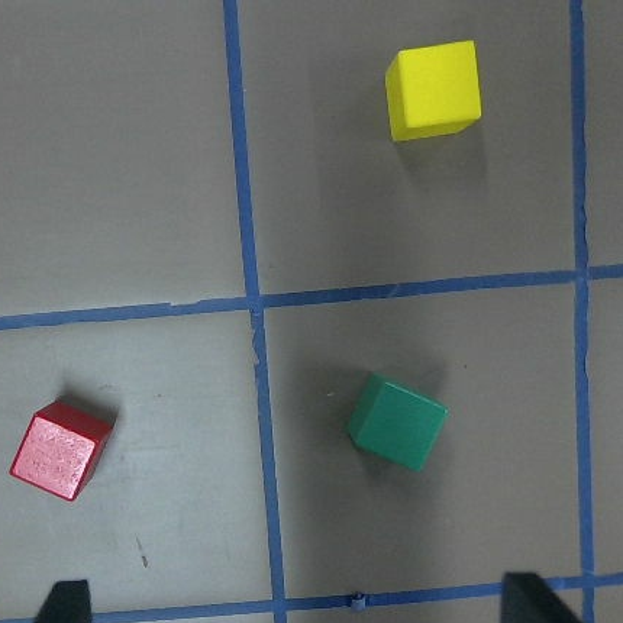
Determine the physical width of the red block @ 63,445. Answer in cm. 5.2
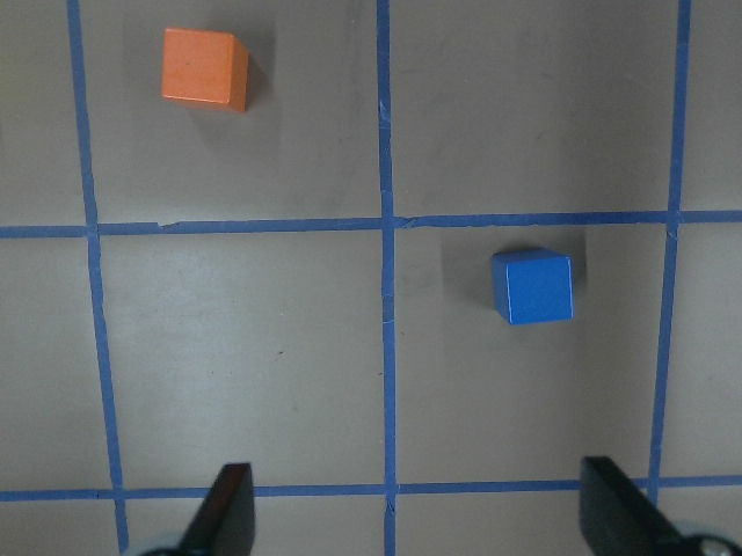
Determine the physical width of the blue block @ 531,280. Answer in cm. 5.8
